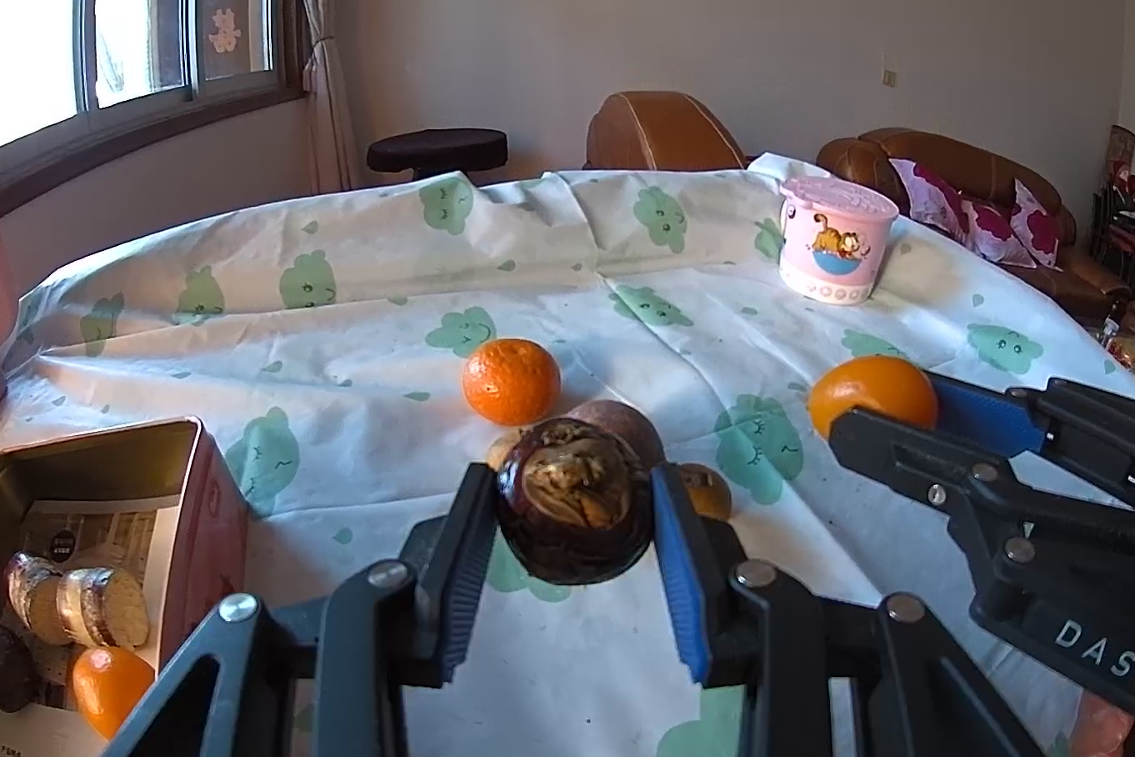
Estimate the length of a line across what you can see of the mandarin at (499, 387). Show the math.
Real span ≈ 4.5 cm
Edges: (467, 404), (554, 359)
Span in the image = √((554 − 467)² + (404 − 359)²) = 98 px
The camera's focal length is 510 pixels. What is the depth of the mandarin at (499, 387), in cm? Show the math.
Distance = focal length × real span ÷ span in the image = 510 × 4.5 ÷ 98 = 23.4 cm
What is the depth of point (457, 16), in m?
1.983
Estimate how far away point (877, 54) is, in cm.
200.5
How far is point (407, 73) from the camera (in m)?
2.118
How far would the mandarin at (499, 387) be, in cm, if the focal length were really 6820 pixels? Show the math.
Distance = focal length × real span ÷ span in the image = 6820 × 4.5 ÷ 98 = 313.2 cm
